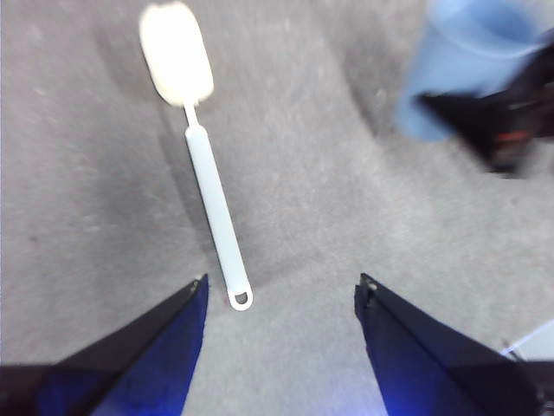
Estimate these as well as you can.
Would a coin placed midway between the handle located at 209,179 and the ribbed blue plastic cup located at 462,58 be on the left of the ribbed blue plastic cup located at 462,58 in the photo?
yes
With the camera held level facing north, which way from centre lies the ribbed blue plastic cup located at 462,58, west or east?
east
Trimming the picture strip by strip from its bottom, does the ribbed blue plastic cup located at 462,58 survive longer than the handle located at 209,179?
yes
